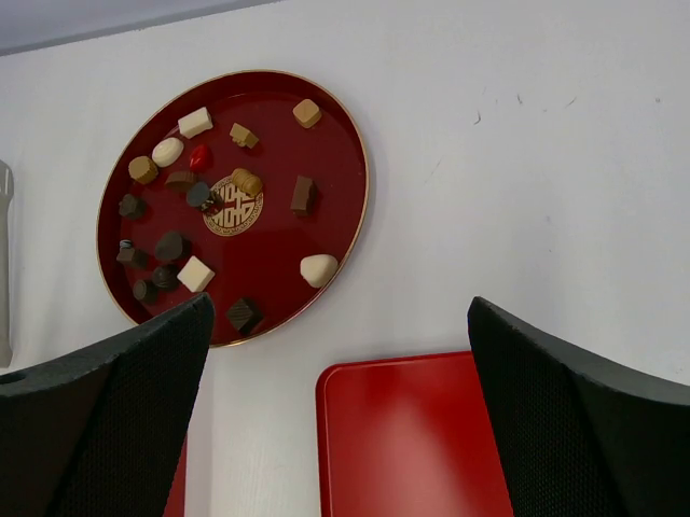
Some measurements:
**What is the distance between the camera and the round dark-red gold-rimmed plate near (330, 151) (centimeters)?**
42.7 cm

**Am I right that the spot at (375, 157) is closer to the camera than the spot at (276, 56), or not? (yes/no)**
yes

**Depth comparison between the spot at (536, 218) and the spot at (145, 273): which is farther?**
the spot at (145, 273)

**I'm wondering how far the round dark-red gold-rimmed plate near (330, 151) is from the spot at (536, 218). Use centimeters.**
20.5 cm

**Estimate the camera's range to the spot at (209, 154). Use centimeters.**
46.4 cm

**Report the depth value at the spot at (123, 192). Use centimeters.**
47.2 cm

